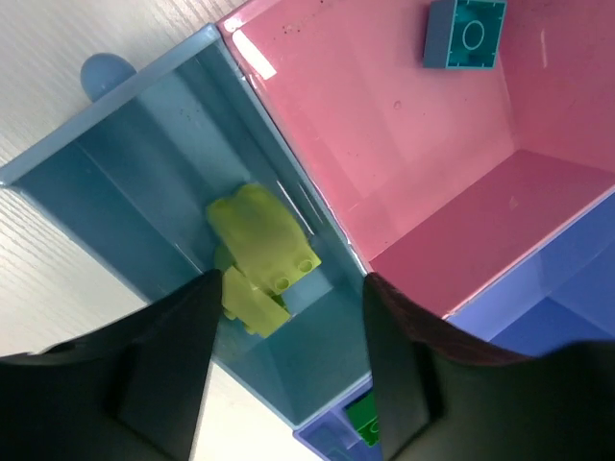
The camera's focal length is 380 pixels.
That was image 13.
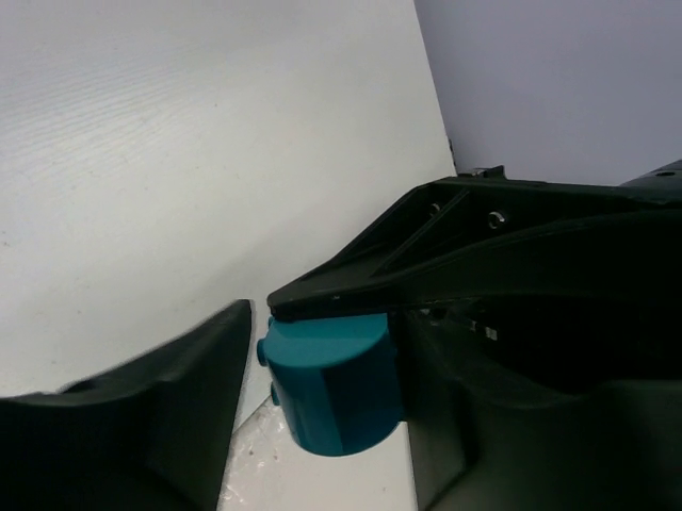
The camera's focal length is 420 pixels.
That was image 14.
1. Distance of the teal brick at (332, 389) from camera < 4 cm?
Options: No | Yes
No
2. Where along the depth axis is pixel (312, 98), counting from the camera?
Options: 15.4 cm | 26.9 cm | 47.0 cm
47.0 cm
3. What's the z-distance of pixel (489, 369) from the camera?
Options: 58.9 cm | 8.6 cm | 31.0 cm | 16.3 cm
8.6 cm
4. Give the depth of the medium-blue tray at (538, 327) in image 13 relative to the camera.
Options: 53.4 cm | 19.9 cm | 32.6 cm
32.6 cm
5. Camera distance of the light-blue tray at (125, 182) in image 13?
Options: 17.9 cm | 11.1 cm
17.9 cm
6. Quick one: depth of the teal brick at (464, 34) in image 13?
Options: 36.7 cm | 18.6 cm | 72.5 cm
18.6 cm
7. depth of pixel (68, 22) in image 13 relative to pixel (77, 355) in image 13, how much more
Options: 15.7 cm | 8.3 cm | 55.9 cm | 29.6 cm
8.3 cm
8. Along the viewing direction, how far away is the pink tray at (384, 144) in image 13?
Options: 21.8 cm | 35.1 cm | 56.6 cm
21.8 cm
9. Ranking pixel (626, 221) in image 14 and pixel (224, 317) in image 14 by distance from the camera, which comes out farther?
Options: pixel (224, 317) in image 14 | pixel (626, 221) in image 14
pixel (224, 317) in image 14
